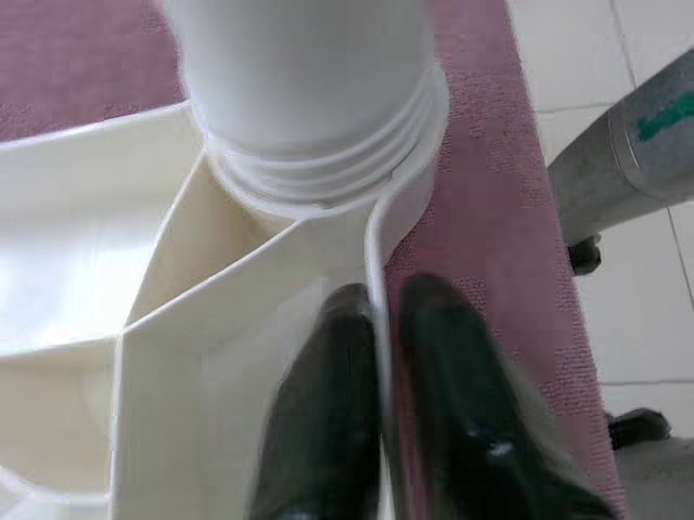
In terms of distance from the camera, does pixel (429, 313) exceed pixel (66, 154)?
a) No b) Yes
a
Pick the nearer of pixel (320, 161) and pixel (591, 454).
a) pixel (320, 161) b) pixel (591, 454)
a
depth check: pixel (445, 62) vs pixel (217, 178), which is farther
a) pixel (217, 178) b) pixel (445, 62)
b
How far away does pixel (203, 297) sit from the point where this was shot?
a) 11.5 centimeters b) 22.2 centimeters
a
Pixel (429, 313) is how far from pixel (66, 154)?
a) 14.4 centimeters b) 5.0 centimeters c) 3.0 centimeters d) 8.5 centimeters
a
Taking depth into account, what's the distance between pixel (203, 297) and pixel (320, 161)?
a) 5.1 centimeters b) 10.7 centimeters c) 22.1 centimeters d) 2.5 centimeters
a
